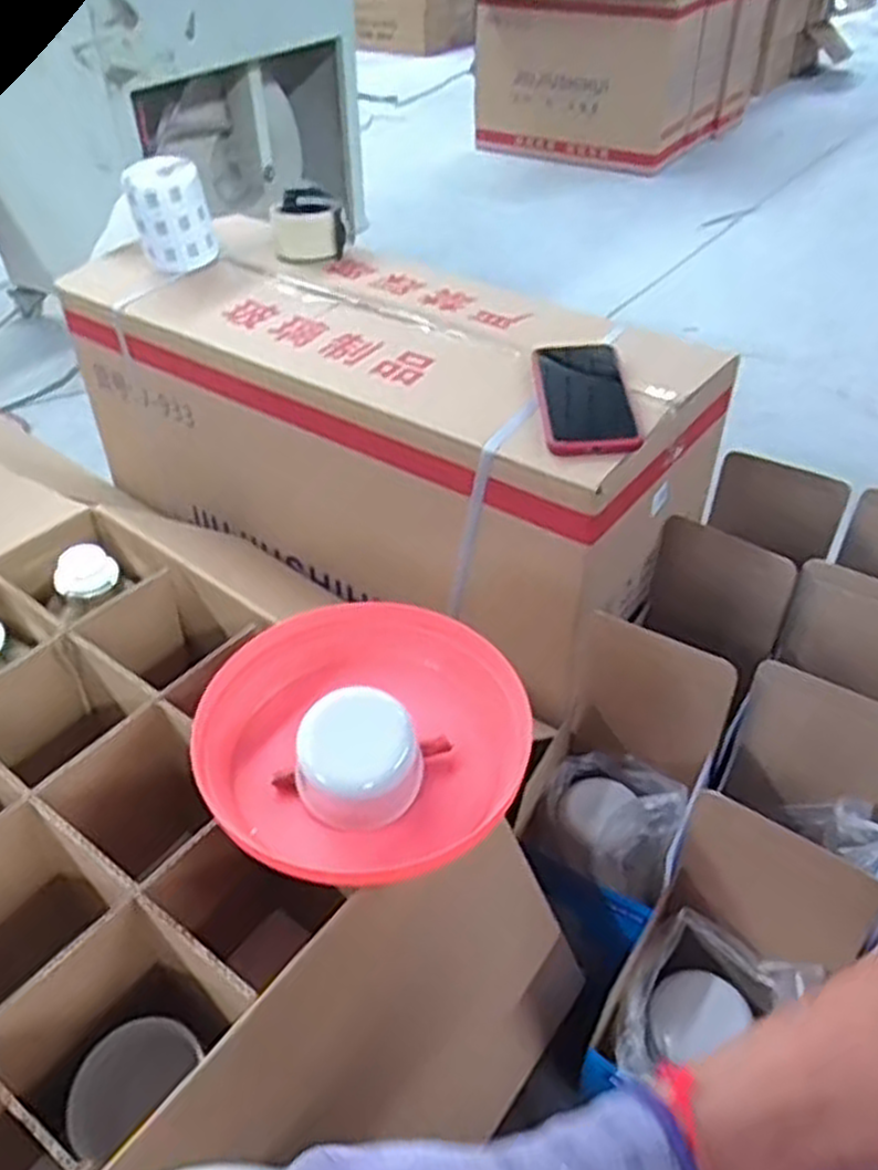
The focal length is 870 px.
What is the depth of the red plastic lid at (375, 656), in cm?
61.2
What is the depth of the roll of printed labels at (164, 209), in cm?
100.9
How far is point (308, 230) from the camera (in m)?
1.02
